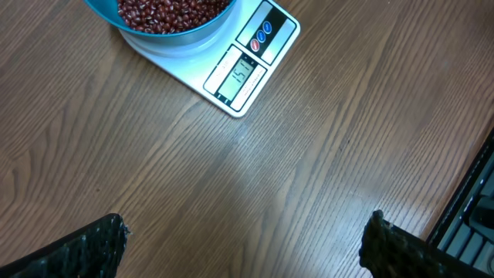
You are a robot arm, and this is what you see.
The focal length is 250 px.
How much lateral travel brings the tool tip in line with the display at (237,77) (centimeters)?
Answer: 1.3 centimeters to the left.
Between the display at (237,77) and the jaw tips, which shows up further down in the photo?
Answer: In the photo, the jaw tips appear further down.
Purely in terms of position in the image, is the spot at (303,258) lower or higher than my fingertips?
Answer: The spot at (303,258) is lower in the image.
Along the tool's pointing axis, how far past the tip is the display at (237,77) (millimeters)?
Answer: Around 244 millimeters forward.
